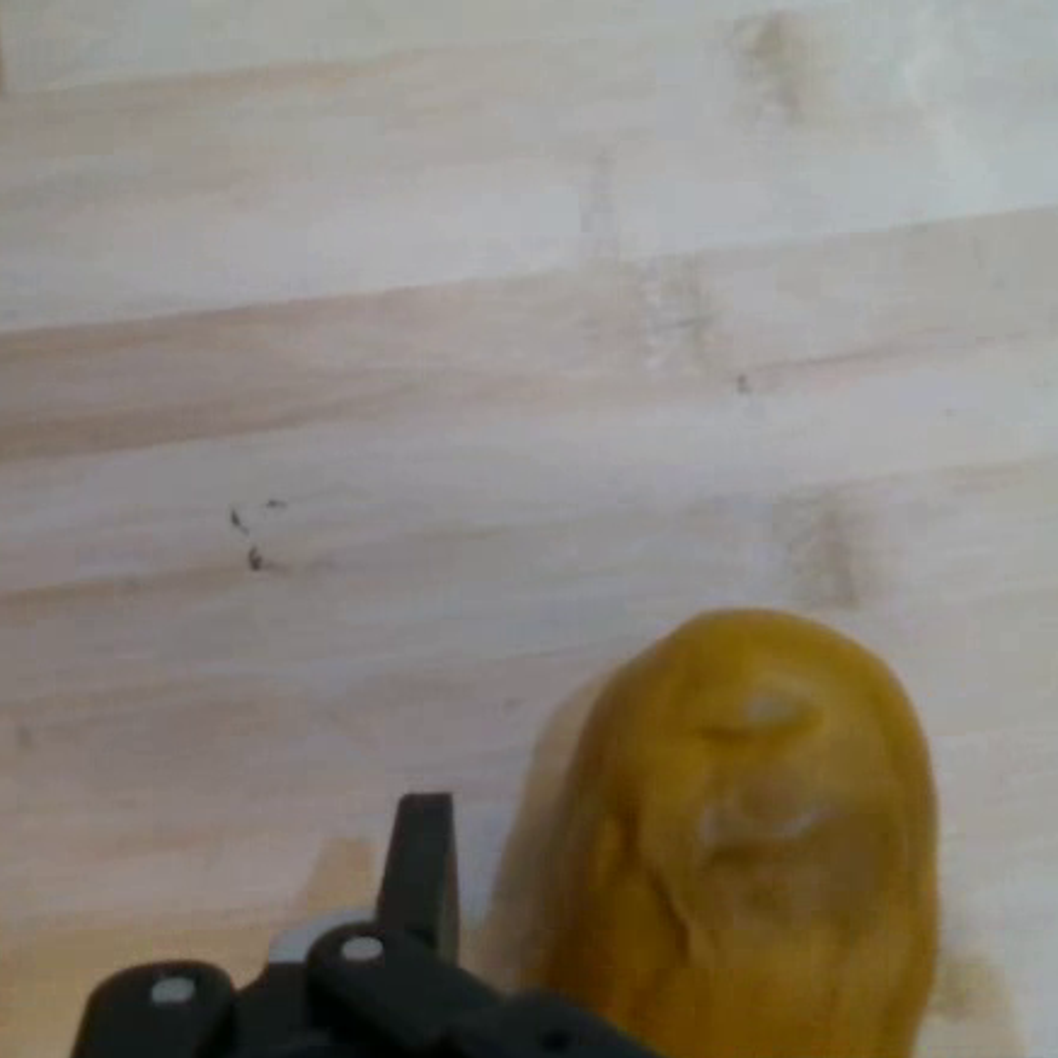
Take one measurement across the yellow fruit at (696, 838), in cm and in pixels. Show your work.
Real span ≈ 5.4 cm
Edges: (561, 820), (936, 870)
Span in pixels = √((936 − 561)² + (870 − 820)²) = 378 px
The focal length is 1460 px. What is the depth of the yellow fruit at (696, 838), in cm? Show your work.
Depth = focal length × real span / span in pixels = 1460 × 5.4 / 378 = 20.9 cm
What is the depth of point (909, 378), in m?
0.276
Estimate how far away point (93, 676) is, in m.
0.256
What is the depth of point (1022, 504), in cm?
27.1
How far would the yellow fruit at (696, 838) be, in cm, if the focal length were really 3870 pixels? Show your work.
Depth = focal length × real span / span in pixels = 3870 × 5.4 / 378 = 55.3 cm
